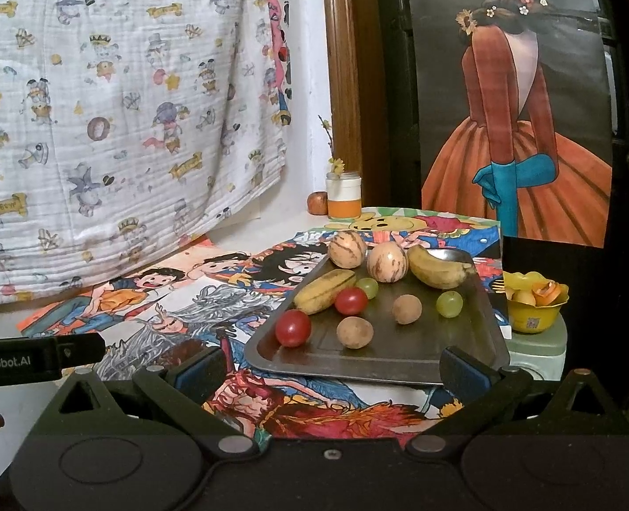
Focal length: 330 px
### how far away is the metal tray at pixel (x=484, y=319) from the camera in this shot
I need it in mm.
I'd estimate 254 mm.

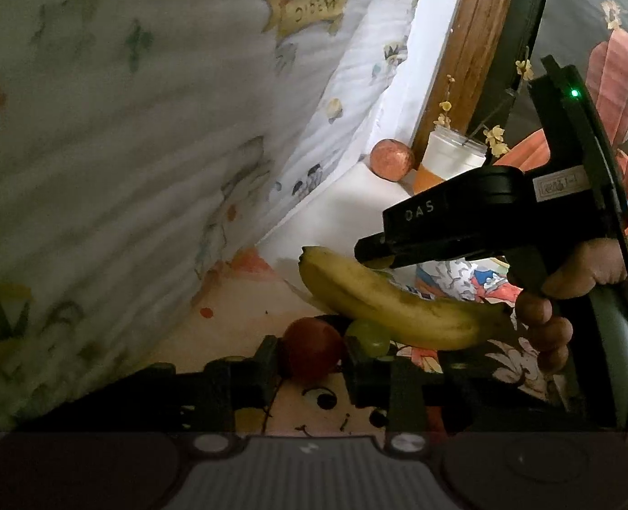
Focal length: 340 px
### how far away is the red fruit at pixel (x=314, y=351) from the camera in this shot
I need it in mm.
I'd estimate 147 mm.

